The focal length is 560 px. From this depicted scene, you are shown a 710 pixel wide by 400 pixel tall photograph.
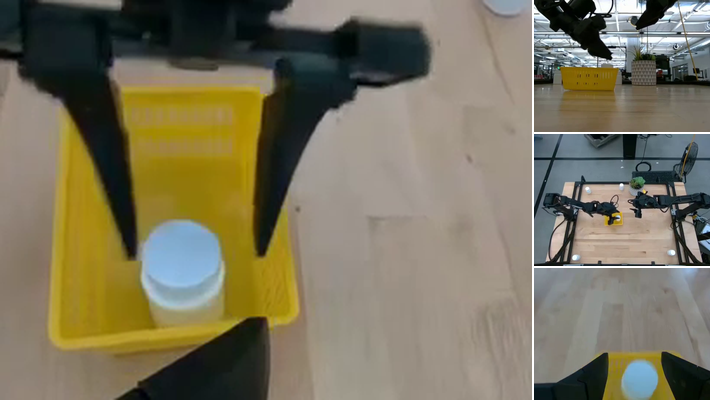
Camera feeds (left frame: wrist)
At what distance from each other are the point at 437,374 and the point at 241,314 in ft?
0.40

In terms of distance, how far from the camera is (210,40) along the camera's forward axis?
0.733 feet

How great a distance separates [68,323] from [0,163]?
145 millimetres

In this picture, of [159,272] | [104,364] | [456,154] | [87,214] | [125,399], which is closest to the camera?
[125,399]

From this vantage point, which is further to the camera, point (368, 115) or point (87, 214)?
point (368, 115)

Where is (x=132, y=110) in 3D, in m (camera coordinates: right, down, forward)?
(-0.075, -0.050, 0.340)

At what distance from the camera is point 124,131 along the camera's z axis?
0.746 feet

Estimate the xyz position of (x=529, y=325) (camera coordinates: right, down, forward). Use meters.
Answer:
(0.168, 0.080, 0.335)

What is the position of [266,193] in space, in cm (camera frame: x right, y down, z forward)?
(0.1, -0.2, 23.6)

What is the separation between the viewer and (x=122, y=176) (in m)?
0.23

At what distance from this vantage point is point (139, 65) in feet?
1.40

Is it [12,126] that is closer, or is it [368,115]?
[12,126]

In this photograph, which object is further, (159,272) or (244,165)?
(244,165)

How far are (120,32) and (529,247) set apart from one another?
0.29 m

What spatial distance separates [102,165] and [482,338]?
9.53 inches

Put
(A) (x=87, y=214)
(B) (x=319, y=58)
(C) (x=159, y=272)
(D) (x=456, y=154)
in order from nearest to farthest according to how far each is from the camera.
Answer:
(B) (x=319, y=58)
(C) (x=159, y=272)
(A) (x=87, y=214)
(D) (x=456, y=154)

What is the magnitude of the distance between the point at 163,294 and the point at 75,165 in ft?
0.34

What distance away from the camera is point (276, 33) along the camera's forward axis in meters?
0.23

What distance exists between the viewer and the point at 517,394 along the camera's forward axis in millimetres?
311

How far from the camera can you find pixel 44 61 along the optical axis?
20.4cm

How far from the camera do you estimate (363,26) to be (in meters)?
0.22

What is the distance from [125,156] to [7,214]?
0.16 m

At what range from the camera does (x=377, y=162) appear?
396mm
